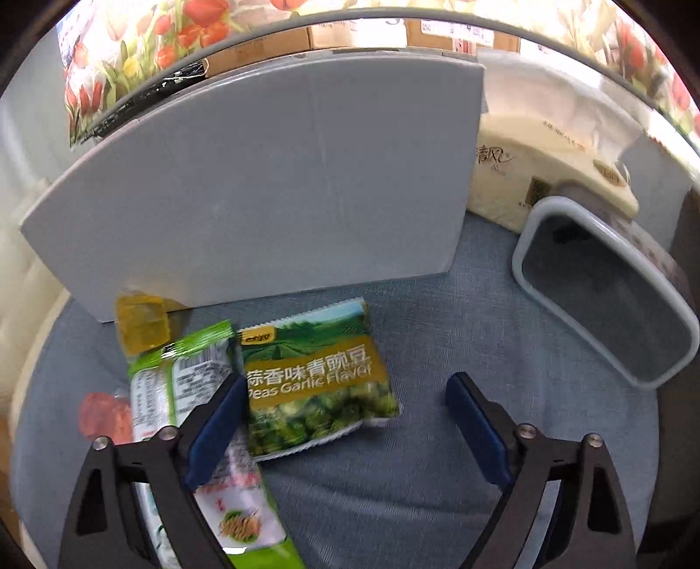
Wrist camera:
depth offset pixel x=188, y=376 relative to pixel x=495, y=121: -2 centimetres
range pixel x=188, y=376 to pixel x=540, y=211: 19 centimetres
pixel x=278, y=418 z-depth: 10 centimetres
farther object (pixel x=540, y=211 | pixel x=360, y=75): Pixel x=540, y=211
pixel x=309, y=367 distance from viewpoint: 11 centimetres
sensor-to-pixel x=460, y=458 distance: 9 centimetres
